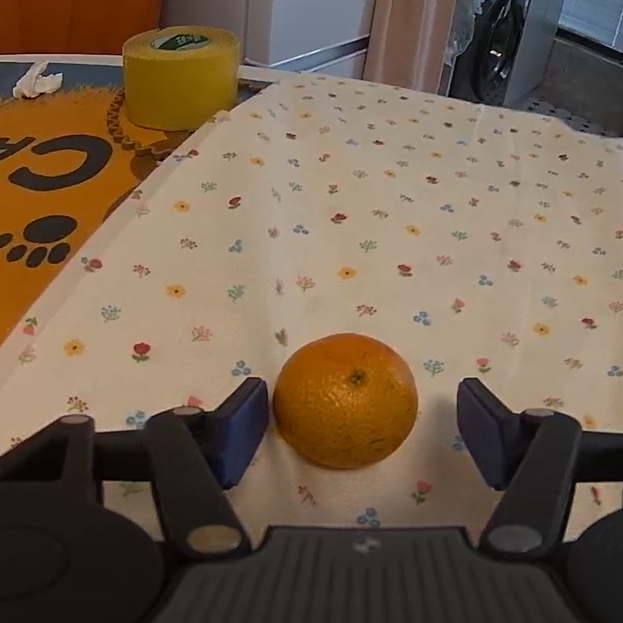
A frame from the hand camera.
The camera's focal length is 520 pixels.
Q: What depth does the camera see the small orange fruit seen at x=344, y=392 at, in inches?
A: 5.4 inches
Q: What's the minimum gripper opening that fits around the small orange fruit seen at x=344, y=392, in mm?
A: 42 millimeters
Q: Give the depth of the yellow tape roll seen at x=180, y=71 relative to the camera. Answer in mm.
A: 289 millimeters
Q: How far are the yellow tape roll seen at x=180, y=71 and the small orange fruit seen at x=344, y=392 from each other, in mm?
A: 242 millimeters
